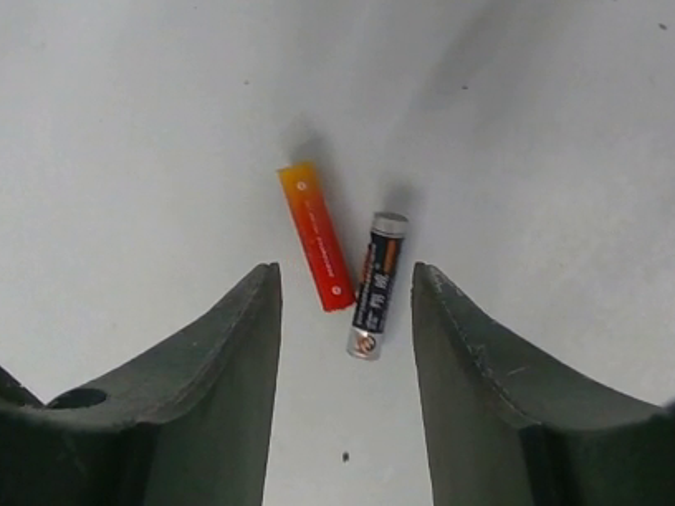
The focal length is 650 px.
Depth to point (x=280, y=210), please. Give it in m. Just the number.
0.191
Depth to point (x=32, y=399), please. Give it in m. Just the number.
0.240
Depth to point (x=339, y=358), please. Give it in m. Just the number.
0.199
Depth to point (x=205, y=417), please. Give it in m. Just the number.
0.076
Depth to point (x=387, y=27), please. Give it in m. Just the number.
0.170
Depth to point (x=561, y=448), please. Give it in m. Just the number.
0.047
